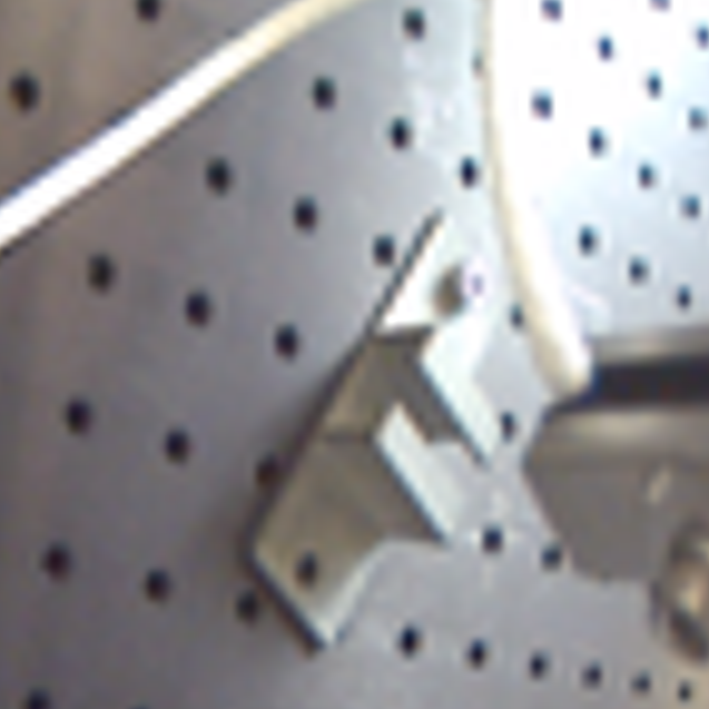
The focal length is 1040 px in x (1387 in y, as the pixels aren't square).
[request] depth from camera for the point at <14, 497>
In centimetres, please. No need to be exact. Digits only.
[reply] 21
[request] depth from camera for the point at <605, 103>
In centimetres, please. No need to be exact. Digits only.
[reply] 32
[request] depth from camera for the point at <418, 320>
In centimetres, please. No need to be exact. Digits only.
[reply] 27
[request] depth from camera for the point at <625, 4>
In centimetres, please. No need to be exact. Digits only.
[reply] 33
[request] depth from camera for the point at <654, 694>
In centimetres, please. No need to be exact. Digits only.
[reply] 33
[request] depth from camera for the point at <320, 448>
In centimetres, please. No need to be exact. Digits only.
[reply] 25
